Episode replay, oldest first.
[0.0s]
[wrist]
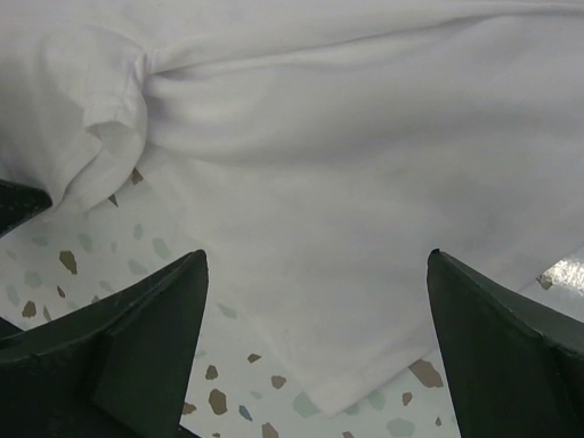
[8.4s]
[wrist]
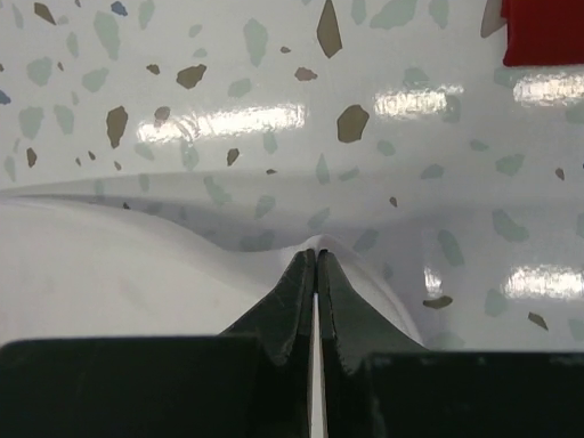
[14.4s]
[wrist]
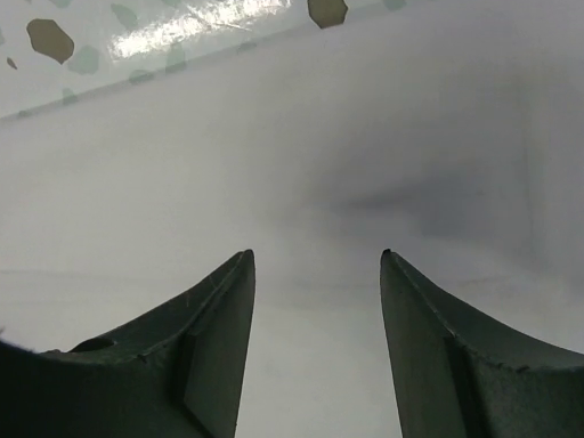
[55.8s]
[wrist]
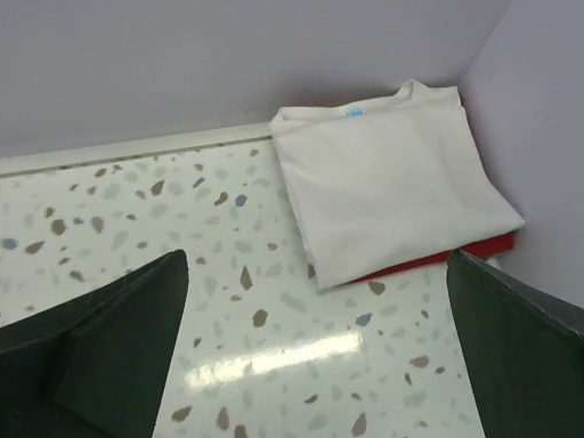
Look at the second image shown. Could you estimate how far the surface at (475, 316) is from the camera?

approximately 20.9 cm

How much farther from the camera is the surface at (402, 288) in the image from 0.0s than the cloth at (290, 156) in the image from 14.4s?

6.4 cm

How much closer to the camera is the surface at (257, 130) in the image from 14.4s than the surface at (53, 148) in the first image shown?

14.9 cm

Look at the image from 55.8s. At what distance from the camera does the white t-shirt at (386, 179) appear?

approximately 48.5 cm

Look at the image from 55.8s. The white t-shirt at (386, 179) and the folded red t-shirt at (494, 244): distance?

approximately 15.3 cm

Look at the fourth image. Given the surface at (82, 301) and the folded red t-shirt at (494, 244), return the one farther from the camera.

the folded red t-shirt at (494, 244)

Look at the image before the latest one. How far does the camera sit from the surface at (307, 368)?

approximately 21.2 cm

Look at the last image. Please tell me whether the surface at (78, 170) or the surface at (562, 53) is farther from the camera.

the surface at (78, 170)

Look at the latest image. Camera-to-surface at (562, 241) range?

approximately 43.8 cm

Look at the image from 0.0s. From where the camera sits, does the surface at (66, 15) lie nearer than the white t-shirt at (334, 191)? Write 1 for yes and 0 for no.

0

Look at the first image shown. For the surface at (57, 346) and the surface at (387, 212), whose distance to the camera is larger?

the surface at (387, 212)

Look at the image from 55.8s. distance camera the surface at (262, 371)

approximately 45.7 cm

